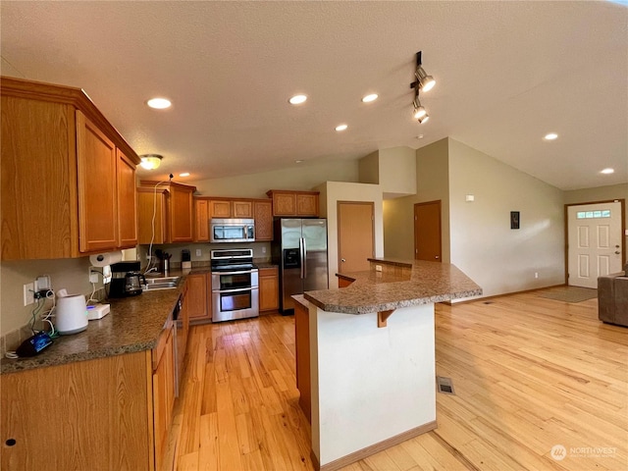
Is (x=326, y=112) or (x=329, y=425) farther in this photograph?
(x=326, y=112)

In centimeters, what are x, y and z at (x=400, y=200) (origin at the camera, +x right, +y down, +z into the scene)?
(205, -82, 623)

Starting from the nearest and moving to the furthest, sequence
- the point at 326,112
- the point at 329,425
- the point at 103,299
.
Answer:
the point at 329,425 → the point at 103,299 → the point at 326,112

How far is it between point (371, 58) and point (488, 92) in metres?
2.05

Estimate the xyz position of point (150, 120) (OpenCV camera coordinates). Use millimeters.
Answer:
(-1305, -921, 2104)

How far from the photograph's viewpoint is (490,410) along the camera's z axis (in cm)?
205

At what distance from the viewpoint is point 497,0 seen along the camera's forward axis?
1.65 m

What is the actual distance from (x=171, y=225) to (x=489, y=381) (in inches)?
166

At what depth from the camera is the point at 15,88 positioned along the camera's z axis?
1117mm

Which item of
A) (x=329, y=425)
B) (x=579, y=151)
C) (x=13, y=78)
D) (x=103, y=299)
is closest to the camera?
(x=13, y=78)

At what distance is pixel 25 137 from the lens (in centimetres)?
116

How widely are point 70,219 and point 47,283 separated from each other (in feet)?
2.11

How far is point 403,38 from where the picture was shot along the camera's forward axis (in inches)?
69.6

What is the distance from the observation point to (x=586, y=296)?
5332mm

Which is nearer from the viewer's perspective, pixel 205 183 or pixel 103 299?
pixel 103 299

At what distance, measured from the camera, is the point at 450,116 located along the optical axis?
149 inches

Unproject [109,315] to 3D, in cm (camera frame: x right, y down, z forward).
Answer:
(-142, 55, 182)

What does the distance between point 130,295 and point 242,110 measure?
6.32ft

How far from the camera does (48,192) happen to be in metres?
1.19

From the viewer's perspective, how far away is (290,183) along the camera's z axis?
214 inches

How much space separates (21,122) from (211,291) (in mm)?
3357

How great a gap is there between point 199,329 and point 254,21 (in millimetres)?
3930

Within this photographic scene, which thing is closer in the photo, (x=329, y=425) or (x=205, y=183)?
(x=329, y=425)
